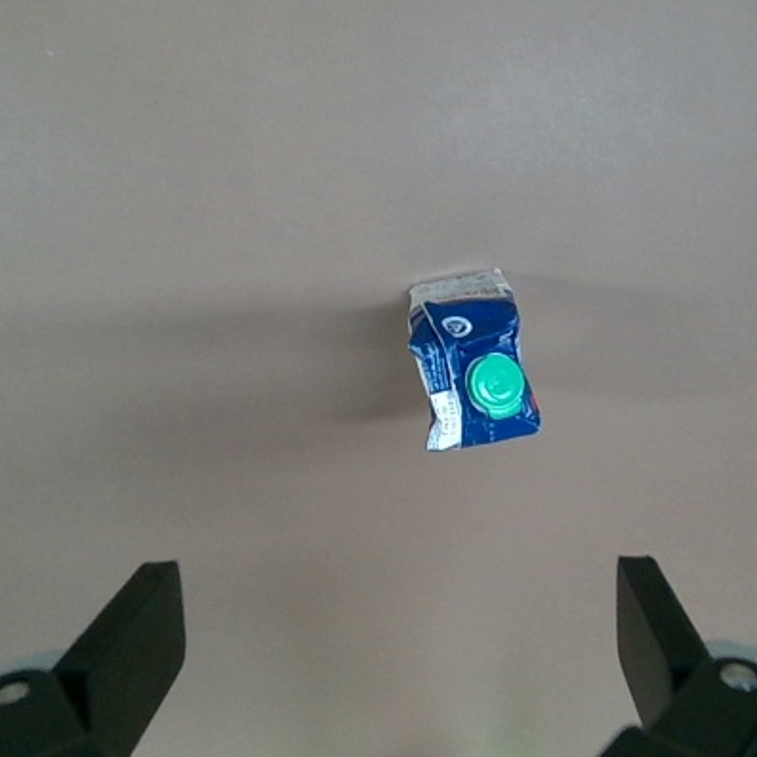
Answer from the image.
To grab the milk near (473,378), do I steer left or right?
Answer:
Right, as far as I can tell.
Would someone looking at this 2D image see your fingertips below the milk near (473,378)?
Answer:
Yes.
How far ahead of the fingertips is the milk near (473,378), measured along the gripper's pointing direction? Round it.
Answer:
About 25 centimeters.
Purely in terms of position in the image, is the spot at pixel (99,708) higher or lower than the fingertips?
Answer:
The spot at pixel (99,708) is lower in the image.
